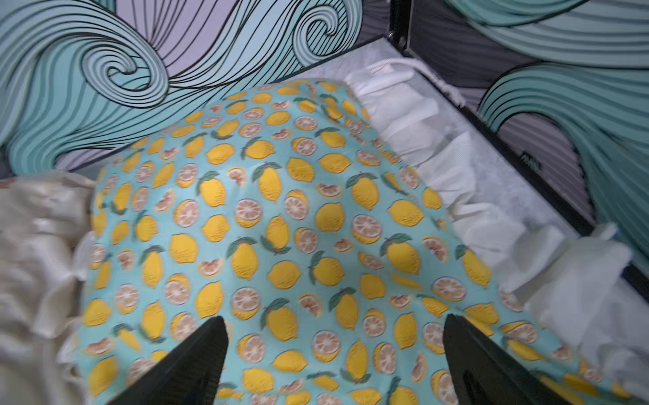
Input: What's the horizontal offset of the lemon fabric near <264, 220> from the tool tip in this view?
(A) left: 0.046 metres
(B) right: 0.046 metres
Output: A
Input: Moving forward 0.05 metres along where it's aimed, does the hand stay short of the lemon fabric near <264, 220>?
(A) Yes
(B) No
Output: A
